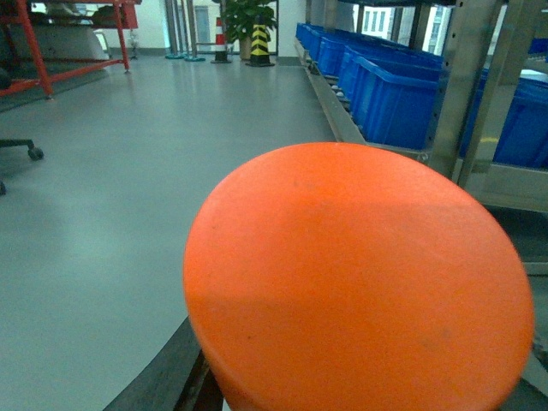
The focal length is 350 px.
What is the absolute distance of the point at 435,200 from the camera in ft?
0.268

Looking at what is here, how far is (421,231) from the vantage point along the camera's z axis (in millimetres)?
76

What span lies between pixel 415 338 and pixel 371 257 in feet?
0.058

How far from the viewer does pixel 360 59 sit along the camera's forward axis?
0.990 meters

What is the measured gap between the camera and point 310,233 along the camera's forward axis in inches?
3.03

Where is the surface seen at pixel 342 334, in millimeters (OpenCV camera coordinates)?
(12, 23, 65)

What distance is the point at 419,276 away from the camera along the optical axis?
70 millimetres

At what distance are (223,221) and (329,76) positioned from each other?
163.7 centimetres

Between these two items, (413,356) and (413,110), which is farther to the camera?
(413,110)

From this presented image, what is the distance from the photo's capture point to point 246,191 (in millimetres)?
86

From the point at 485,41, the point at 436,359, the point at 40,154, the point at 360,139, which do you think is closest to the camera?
the point at 436,359

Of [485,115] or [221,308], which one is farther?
[485,115]

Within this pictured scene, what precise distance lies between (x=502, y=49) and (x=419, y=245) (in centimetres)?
69.7

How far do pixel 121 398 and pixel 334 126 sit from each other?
117.3 centimetres

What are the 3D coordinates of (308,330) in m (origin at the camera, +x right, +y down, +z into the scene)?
(0.005, 0.023, 0.066)

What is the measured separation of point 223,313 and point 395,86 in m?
0.807

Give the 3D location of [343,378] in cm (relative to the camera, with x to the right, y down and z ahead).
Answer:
(1.1, 2.9, 6.0)

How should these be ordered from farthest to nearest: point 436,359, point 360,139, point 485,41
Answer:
1. point 360,139
2. point 485,41
3. point 436,359

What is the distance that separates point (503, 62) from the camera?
0.595 meters

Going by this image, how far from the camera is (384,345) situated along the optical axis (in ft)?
0.208

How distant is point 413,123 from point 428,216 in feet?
2.667

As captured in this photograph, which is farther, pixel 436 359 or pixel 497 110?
pixel 497 110

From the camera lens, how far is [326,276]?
7.1 centimetres
